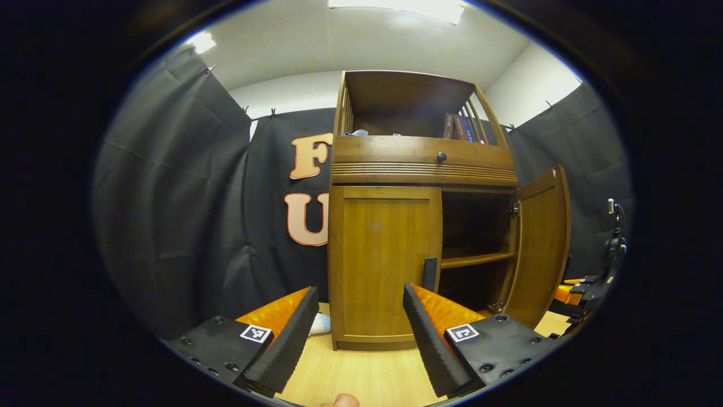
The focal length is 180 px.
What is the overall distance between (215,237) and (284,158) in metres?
0.673

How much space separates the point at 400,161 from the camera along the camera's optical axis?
448 millimetres

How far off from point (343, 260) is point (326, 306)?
0.720m

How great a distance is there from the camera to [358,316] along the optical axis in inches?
16.08

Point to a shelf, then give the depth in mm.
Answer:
(474, 260), 416 mm

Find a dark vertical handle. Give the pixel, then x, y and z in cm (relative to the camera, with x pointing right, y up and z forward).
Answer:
(429, 275), at (16.2, -18.4, 37.7)

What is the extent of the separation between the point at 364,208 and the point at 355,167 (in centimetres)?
12.3

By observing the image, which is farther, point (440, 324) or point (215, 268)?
point (215, 268)

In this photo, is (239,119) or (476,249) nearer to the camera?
(476,249)

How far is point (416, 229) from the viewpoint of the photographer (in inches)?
16.85

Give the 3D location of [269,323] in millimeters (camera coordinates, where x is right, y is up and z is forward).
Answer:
(-55, -79, 76)

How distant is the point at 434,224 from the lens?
426mm

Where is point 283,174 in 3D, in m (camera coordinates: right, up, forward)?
(-0.466, 0.215, 1.009)

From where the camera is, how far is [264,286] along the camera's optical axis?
0.882m

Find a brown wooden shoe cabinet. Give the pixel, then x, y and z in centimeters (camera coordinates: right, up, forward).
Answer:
(421, 158), at (16.0, 14.4, 44.5)

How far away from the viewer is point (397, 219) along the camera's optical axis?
1.420 feet

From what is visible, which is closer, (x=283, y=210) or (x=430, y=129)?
(x=430, y=129)

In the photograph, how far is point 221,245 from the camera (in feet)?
2.349

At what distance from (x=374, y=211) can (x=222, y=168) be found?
89.8 cm

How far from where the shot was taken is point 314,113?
3.597 feet
